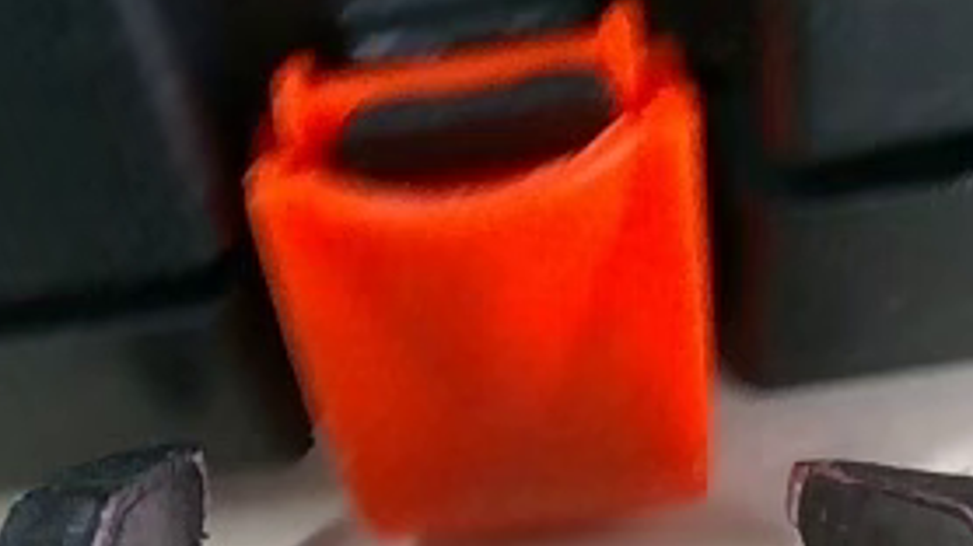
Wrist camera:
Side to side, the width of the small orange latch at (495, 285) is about 1 inch.
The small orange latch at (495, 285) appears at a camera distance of 3 inches.
